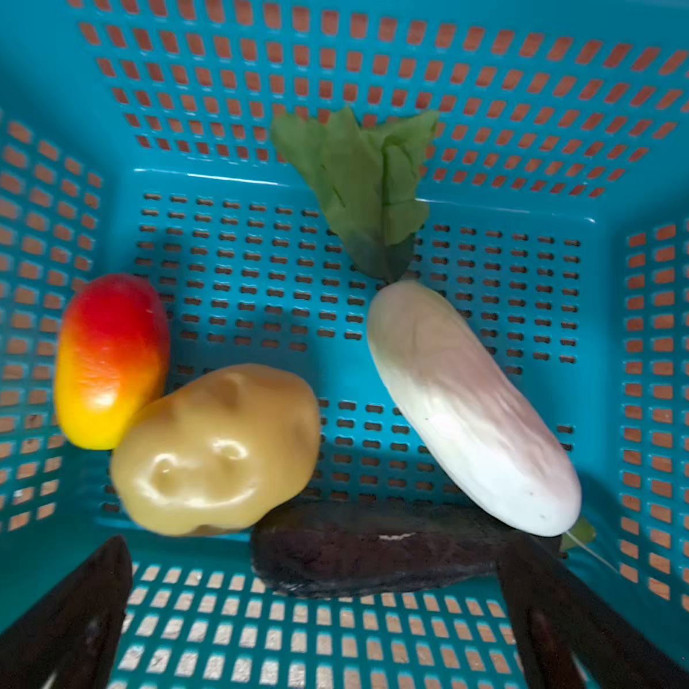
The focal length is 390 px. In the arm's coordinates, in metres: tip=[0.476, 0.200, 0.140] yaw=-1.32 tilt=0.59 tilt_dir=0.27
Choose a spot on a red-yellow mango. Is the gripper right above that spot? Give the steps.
Red-yellow mango: at (108, 357)
Going straight down, the gripper lands at: (316, 473)
Gap right in the picture ≈ -0.092 m
Gap up in the picture ≈ 0.049 m
Picture right, in the arm's axes = (cos(yaw), sin(yaw)) = (cos(-1.32), sin(-1.32)) = (0.248, -0.969)
Picture up, in the arm's axes = (-sin(yaw), cos(yaw)) = (0.969, 0.248)
Move = gap right × picture right + gap up × picture up = -0.092 × (0.248, -0.969) + 0.049 × (0.969, 0.248) = (0.025, 0.101) m
Target = tip + move = (0.476, 0.200) + (0.025, 0.101) = (0.501, 0.301) m
Distance to move = √(0.025² + 0.101²) = 0.104 m
Lined up (within 0.02 m)? 0.104 ≥ 0.02, so no
